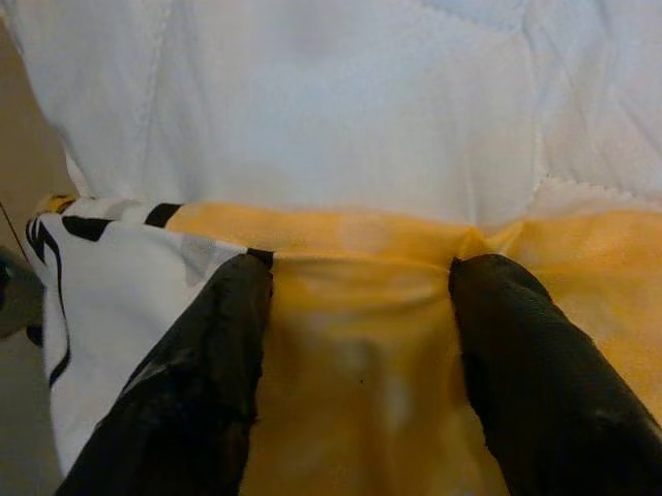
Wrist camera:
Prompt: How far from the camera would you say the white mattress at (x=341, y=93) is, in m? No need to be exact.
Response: about 0.10 meters

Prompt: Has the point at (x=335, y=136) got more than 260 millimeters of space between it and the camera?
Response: no

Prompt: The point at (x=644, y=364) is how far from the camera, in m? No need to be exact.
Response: about 0.08 meters

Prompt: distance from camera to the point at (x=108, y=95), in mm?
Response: about 127 millimeters

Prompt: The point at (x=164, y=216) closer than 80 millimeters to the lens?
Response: no

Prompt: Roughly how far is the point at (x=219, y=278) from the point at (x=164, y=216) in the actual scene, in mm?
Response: about 46 millimeters

